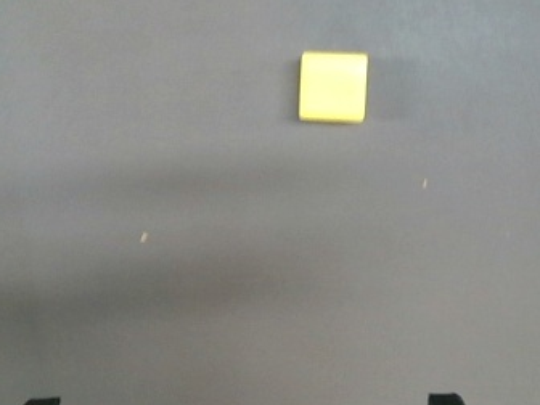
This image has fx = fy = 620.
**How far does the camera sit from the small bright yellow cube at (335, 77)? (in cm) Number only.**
48.9

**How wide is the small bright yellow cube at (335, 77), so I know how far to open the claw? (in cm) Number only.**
5.0

